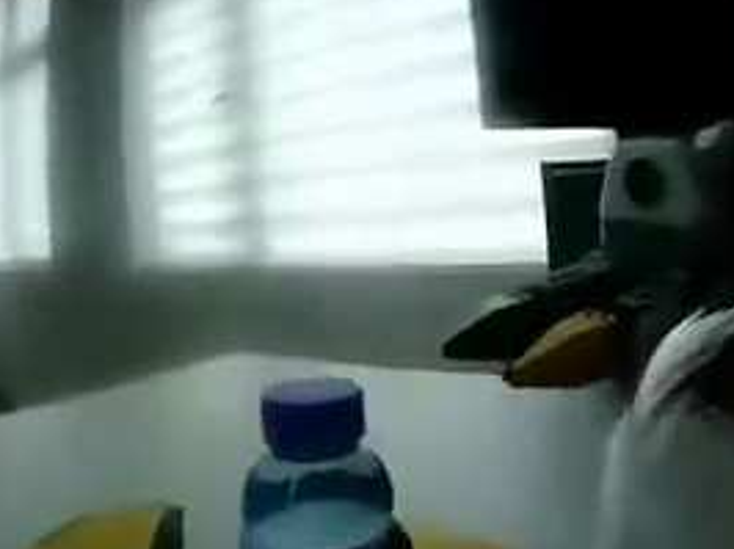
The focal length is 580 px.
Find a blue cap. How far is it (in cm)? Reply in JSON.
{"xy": [315, 415], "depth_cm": 20.7}
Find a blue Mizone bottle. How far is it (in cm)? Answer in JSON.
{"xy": [321, 489], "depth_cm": 20.2}
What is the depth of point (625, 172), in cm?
28.5
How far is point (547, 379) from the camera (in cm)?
22.7
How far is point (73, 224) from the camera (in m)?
2.507
